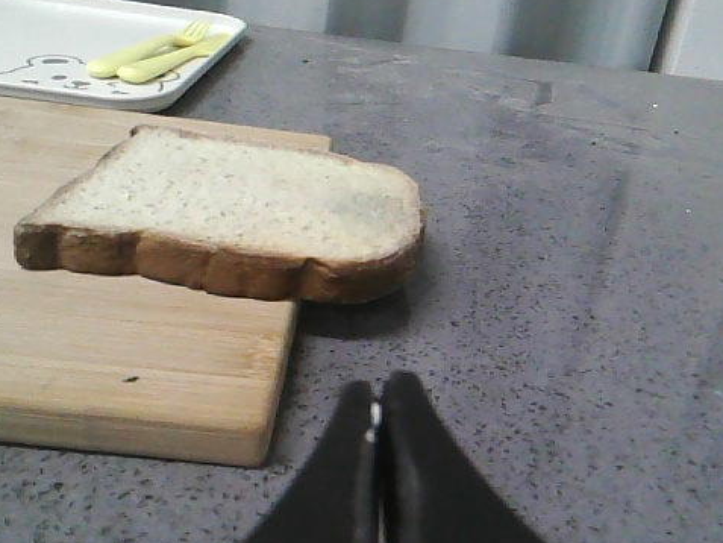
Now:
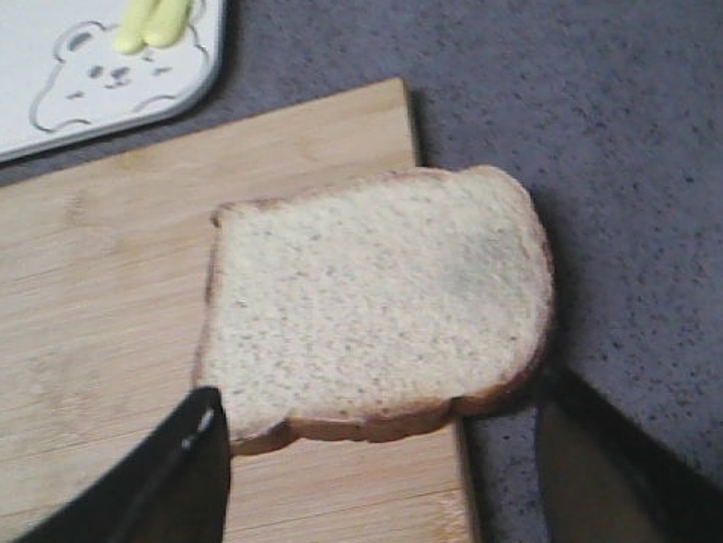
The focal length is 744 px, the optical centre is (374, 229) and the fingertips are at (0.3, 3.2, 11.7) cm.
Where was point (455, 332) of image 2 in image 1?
[325, 229]
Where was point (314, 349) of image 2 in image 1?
[189, 206]
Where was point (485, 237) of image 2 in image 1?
[373, 196]
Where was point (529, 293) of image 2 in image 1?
[399, 228]
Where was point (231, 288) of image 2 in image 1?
[127, 161]
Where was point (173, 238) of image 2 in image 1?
[79, 150]
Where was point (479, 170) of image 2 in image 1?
[382, 166]
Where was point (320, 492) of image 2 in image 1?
[136, 308]
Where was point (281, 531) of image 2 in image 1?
[78, 321]
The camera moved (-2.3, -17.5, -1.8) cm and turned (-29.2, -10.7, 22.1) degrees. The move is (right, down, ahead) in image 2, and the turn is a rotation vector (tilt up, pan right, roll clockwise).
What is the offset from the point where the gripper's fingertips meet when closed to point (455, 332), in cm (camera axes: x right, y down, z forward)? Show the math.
In image 1: (325, 229)
Lens distortion: small
Corrected for the turn = (325, 229) rotated by (29.2, 10.7, -22.1) degrees = (390, -185)
Parallax in y = -185 − 332 = -517 px
Pixels from centre = -185 − 229 = -414 px
Depth = (focal length × move down − pixels from centre × move ahead) / parallax = (744 × (-17.5) − (-414) × (-1.8)) / (-517) = (-13020 − 745.2) / (-517) = -13765.2 / (-517) = 26.6 cm
Right of the camera = (x − centre x) × depth / focal length = (455 − 374) × 26.6 / 744 = 2.9 cm
Down from the camera = (y − centre y) × depth / focal length = (332 − 229) × 26.6 / 744 = 3.7 cm
From the fingertips = (right, down, depth) − fingertips = (2.9, 3.7, 26.6) − (0.3, 3.2, 11.7) = (2.6, 0.5, 14.9) cm
Between the fingers? no
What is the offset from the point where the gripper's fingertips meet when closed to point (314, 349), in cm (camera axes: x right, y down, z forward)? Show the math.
In image 1: (189, 206)
Lens distortion: small
Corrected for the turn = (189, 206) rotated by (29.2, 10.7, -22.1) degrees = (243, -142)
Parallax in y = -142 − 349 = -491 px
Pixels from centre = -142 − 229 = -371 px
Depth = (focal length × move down − pixels from centre × move ahead) / parallax = (744 × (-17.5) − (-371) × (-1.8)) / (-491) = (-13020 − 667.8) / (-491) = -13687.8 / (-491) = 27.9 cm
Right of the camera = (x − centre x) × depth / focal length = (314 − 374) × 27.9 / 744 = -2.2 cm
Down from the camera = (y − centre y) × depth / focal length = (349 − 229) × 27.9 / 744 = 4.5 cm
From the fingertips = (right, down, depth) − fingertips = (-2.2, 4.5, 27.9) − (0.3, 3.2, 11.7) = (-2.5, 1.3, 16.2) cm
Between the fingers? no
